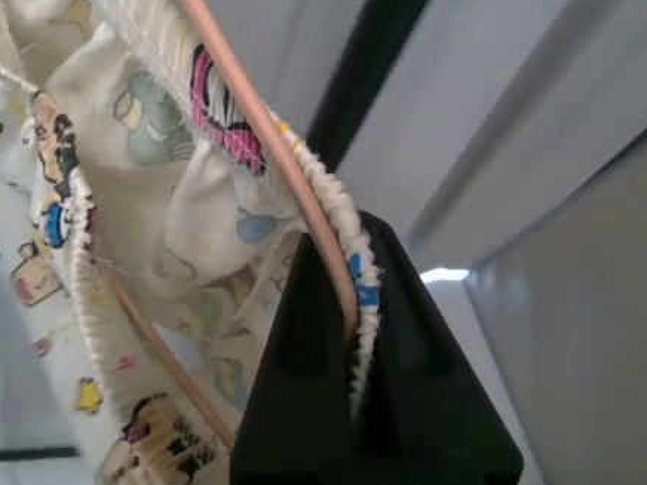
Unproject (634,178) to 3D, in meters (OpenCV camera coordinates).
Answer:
(0.707, -0.146, 1.105)

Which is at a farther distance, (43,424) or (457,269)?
(457,269)

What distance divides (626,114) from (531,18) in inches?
15.85

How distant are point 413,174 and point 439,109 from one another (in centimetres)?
18.2

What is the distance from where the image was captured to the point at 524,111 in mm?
903

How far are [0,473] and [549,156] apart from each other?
50.40 inches

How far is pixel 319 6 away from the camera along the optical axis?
662 mm

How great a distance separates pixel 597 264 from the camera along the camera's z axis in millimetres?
1180

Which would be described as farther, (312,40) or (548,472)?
(548,472)

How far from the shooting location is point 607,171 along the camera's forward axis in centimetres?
115.5

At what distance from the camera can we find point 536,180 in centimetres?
112.4

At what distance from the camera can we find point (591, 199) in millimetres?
1193

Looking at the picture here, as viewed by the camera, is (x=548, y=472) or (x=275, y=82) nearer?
(x=275, y=82)

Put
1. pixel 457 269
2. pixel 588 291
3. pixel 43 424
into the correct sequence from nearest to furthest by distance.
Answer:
pixel 43 424 → pixel 588 291 → pixel 457 269

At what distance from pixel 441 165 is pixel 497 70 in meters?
0.240

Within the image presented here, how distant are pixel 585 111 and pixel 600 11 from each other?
0.247 m

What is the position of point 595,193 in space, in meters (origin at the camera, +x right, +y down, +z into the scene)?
(0.662, -0.120, 1.182)

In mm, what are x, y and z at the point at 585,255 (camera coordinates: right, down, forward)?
(649, 33, 1206)

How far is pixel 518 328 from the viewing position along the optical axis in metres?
1.385

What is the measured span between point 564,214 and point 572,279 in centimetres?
16.9

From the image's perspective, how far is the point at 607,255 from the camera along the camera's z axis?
45.63 inches

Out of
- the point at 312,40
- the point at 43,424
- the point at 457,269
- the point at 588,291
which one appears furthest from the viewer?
the point at 457,269

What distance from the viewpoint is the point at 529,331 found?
1356 millimetres
